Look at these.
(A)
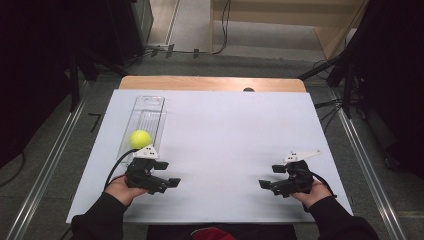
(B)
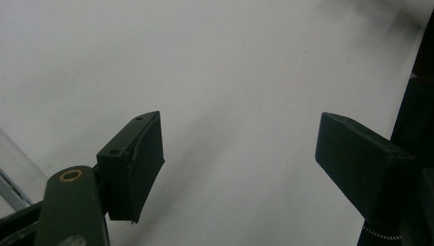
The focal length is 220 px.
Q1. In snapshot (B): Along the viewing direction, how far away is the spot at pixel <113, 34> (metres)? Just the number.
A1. 0.174

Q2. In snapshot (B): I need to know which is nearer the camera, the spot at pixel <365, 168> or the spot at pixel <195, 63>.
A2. spot at pixel <365, 168>

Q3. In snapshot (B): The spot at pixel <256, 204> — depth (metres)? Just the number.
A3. 0.151

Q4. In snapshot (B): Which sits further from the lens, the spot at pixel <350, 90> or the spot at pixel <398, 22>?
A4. spot at pixel <398, 22>

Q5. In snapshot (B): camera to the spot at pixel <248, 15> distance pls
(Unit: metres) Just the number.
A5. 0.225

